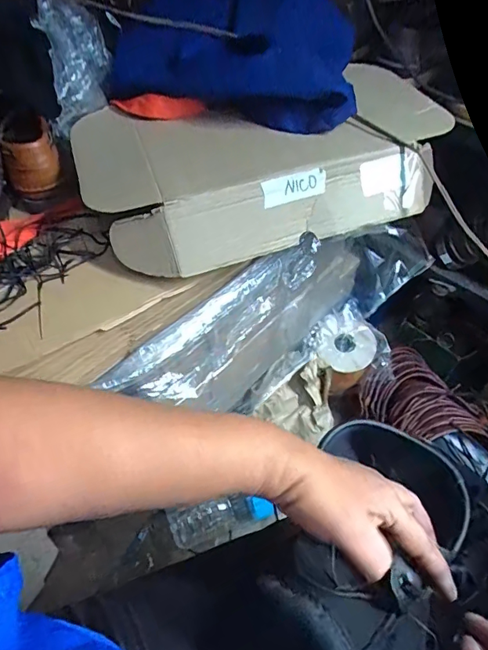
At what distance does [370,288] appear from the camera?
24.19 inches

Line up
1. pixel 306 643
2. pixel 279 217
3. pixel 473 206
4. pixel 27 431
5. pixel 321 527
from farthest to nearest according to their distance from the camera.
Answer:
pixel 473 206
pixel 279 217
pixel 306 643
pixel 321 527
pixel 27 431

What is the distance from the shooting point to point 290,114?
436 millimetres

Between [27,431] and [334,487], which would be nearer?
[27,431]

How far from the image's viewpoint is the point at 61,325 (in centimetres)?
41.2

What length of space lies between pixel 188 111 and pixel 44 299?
0.24 metres

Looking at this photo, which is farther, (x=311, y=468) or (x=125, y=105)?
(x=125, y=105)

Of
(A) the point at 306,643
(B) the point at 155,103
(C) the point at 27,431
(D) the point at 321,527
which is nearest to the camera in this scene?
(C) the point at 27,431

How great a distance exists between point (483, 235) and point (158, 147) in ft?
1.61

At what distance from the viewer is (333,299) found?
710 mm

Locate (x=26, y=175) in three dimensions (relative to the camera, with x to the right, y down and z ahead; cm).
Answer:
(-22.4, -15.4, 47.0)

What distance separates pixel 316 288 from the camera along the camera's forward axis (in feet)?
2.18

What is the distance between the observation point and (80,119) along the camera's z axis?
49.4 centimetres

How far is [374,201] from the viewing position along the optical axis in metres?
0.45

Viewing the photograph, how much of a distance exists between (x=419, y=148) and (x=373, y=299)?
0.22m

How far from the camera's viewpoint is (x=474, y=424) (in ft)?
2.40

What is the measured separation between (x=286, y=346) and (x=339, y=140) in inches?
12.13

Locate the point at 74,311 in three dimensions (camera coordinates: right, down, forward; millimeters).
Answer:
(-159, -13, 427)

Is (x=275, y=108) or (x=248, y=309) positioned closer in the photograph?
(x=275, y=108)

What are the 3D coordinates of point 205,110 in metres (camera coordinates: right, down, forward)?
(-0.040, -0.223, 0.474)

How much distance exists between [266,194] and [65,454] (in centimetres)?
28.3

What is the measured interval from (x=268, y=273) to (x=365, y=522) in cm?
29.0

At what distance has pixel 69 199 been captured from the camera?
1.598ft
